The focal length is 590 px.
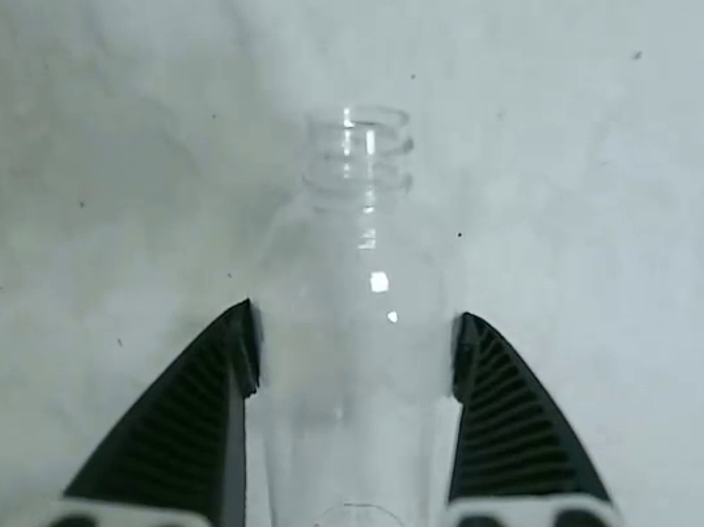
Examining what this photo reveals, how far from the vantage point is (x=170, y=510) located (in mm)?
81

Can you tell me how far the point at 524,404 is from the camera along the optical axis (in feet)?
0.34

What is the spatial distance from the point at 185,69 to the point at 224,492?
112 mm

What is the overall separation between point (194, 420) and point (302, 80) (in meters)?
0.09

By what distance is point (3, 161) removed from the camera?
166mm

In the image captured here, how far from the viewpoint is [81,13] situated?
154 mm

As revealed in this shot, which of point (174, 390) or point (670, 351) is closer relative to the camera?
point (174, 390)

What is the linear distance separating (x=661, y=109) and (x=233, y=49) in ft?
0.37

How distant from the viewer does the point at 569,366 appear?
176 millimetres

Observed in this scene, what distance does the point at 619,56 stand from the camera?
15.0 cm

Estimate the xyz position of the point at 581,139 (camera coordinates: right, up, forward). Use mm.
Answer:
(61, 33, 156)

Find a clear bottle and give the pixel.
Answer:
(355, 256)

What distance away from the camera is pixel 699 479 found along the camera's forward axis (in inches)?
7.35

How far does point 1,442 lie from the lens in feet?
0.63

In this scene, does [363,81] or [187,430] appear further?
[363,81]

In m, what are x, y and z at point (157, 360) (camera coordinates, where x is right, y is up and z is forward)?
(-0.059, -0.030, 0.182)

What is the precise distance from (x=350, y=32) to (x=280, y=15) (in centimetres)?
1.8

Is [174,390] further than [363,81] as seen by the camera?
No
